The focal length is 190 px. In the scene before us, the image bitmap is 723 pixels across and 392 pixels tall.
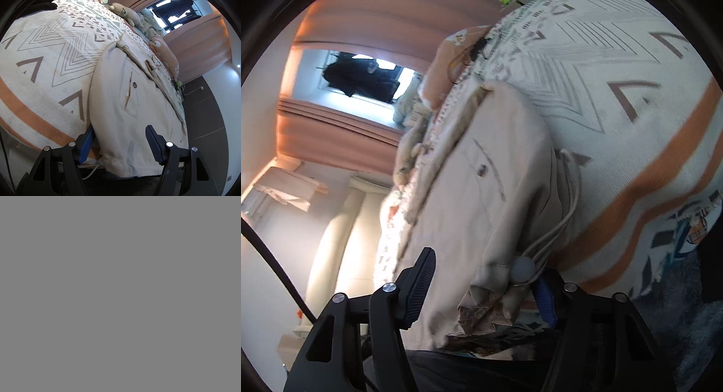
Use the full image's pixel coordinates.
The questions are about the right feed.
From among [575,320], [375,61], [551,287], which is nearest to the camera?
[575,320]

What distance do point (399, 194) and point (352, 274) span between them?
2.588 feet

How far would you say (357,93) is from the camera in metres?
1.459

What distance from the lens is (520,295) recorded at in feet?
0.296

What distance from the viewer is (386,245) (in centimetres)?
112.1

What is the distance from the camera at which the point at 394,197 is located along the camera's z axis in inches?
60.16

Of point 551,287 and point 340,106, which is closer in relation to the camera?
point 551,287

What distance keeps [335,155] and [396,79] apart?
1.177m

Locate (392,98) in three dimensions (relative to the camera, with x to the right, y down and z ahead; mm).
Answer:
(-1001, -1212, 1709)

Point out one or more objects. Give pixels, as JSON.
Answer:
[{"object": "drawcord", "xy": [569, 215]}]

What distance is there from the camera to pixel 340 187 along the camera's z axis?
1696 mm

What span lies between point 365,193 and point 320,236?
722 mm

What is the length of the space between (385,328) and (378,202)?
1.992 metres

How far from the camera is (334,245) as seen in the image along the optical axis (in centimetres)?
119.2

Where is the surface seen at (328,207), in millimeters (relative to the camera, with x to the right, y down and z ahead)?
(-1554, 16, 1461)

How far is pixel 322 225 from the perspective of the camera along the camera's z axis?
1.303m

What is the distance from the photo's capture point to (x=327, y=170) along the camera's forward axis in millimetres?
1633
